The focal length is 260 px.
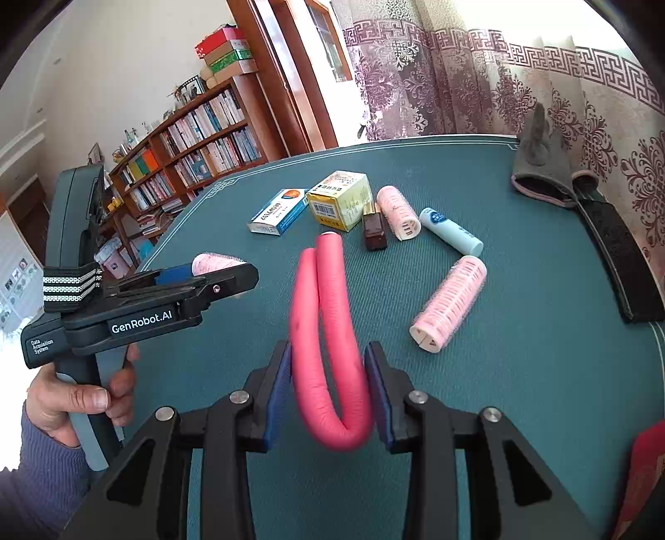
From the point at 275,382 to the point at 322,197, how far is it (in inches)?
7.92

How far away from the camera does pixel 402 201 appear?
0.236 metres

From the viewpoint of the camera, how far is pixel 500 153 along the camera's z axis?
0.292 m

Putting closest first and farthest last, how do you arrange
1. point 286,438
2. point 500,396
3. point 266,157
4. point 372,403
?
point 372,403 → point 500,396 → point 286,438 → point 266,157

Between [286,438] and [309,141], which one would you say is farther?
[309,141]

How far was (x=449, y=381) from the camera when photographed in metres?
0.136

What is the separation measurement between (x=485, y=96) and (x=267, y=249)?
1.630 feet

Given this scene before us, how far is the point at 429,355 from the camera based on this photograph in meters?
0.153

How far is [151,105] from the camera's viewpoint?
1.154 m

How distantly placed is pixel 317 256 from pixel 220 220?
32.3 cm

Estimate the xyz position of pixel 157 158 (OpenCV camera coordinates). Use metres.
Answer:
(-1.198, -0.883, 1.340)

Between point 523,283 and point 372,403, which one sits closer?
point 372,403

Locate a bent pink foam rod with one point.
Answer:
[328,332]

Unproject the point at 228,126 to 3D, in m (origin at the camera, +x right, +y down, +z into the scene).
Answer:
(-0.554, -0.885, 1.157)

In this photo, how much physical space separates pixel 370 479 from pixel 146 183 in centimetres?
229.3

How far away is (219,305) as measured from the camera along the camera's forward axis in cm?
25.3

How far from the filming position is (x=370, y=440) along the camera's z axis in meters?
0.128

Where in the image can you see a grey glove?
(540,166)

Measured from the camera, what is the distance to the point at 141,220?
5.885 feet
